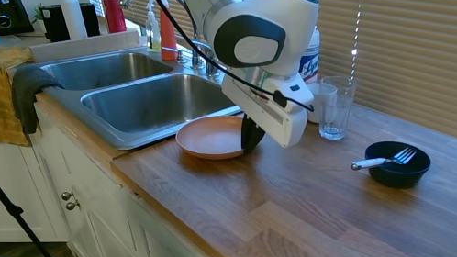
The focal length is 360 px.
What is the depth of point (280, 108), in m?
0.612
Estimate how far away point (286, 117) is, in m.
0.610
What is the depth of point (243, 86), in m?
0.678
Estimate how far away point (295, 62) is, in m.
0.589
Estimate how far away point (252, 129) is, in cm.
70.7
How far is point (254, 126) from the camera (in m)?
0.699
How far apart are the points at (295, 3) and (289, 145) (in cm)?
23.2
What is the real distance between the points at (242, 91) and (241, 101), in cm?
2.0
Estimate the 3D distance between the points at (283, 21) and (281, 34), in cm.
2.0
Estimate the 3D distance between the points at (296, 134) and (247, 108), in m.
0.120
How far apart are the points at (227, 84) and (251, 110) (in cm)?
7.9
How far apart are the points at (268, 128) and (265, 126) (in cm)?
0.8
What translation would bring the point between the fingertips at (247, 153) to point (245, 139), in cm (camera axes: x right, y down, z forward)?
-0.2, -2.7, -2.9
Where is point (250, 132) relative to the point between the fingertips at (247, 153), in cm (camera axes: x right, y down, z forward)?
0.8, -4.1, -4.6
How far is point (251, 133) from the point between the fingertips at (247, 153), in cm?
6.4
